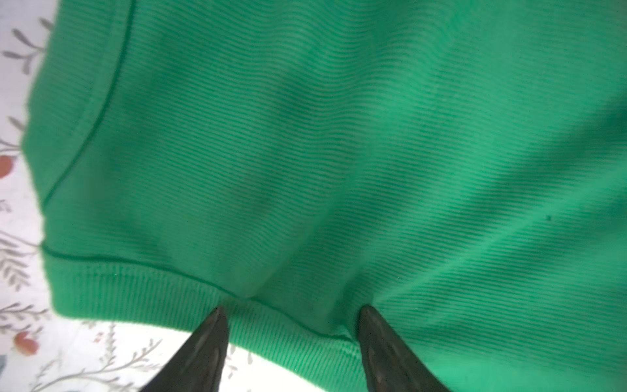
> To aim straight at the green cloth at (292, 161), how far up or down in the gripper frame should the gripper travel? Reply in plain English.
Shift 2.4 inches up to line up.
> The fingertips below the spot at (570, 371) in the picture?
No.
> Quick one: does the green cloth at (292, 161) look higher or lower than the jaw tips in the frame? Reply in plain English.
In the frame, the green cloth at (292, 161) appears higher than the jaw tips.
